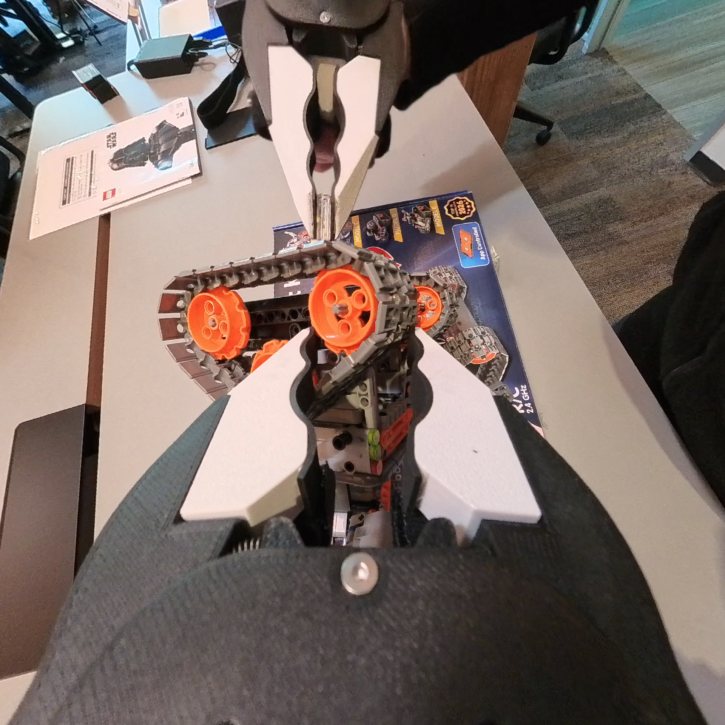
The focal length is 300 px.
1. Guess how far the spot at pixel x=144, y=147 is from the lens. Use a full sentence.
The distance between the lens and the spot at pixel x=144, y=147 is 0.518 m.
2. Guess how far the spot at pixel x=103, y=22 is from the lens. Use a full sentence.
The distance between the lens and the spot at pixel x=103, y=22 is 2.820 m.
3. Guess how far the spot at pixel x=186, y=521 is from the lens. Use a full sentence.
The distance between the lens and the spot at pixel x=186, y=521 is 0.061 m.
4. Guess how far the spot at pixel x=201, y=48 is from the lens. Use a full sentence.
The distance between the lens and the spot at pixel x=201, y=48 is 0.576 m.
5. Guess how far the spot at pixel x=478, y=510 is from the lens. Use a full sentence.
The distance between the lens and the spot at pixel x=478, y=510 is 0.062 m.
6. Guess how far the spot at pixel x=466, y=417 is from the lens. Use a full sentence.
The distance between the lens and the spot at pixel x=466, y=417 is 0.084 m.
